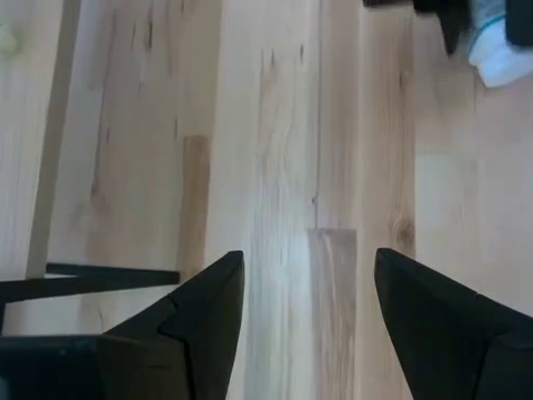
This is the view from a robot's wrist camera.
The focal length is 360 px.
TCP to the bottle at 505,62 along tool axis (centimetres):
17.5
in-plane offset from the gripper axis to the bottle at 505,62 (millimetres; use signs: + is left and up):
(-152, 63)
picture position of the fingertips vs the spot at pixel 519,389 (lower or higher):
higher
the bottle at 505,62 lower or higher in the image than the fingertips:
higher
